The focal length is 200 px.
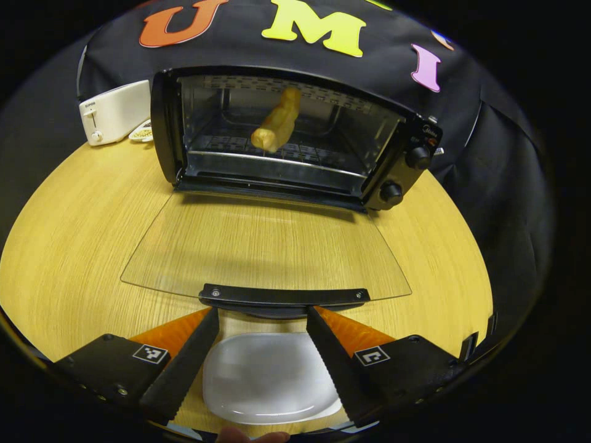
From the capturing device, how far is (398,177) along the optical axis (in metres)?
0.223

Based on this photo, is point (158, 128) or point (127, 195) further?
point (127, 195)

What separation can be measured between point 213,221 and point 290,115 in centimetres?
17.8

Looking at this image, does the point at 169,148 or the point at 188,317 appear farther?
the point at 169,148

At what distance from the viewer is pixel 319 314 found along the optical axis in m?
0.130

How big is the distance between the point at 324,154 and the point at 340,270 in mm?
196

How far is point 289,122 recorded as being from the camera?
21.6 centimetres

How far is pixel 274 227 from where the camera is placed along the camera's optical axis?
0.782ft

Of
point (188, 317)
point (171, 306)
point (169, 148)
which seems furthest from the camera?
point (169, 148)

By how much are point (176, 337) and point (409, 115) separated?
30.1 centimetres

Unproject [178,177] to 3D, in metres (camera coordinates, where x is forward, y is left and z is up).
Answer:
(0.210, 0.144, 0.065)

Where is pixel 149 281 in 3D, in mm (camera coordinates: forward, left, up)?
(152, 147, -71)

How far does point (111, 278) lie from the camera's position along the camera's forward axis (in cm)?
13.5

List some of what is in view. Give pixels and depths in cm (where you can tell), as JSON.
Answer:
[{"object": "tabletop", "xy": [74, 234]}, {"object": "door handle", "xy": [283, 296], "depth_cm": 14.9}, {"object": "electric oven", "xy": [289, 138]}, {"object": "white toaster", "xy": [114, 112]}, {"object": "white plate", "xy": [271, 376]}]

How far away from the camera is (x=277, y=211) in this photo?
0.257m

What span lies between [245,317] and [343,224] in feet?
0.604

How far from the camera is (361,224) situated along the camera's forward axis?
27.8cm

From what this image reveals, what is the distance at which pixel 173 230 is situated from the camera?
0.201 meters
